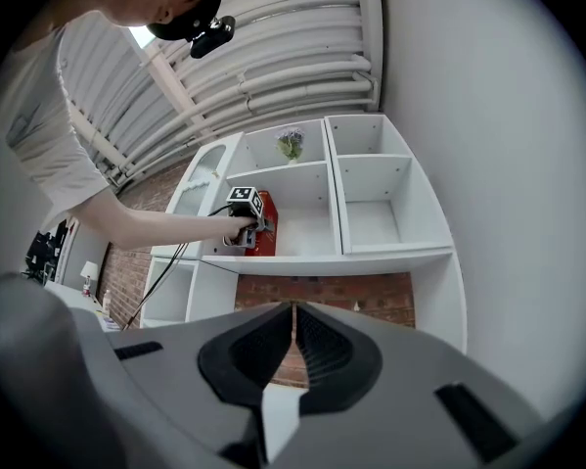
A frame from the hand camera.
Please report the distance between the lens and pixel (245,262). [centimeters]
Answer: approx. 39.1 centimeters
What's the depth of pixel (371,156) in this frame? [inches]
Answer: approx. 15.7 inches
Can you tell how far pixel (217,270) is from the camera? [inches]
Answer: approx. 18.6 inches
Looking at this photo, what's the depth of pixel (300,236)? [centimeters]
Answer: approx. 62.4 centimeters
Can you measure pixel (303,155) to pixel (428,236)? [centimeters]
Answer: approx. 67.3 centimeters
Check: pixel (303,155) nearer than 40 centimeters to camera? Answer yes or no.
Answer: no
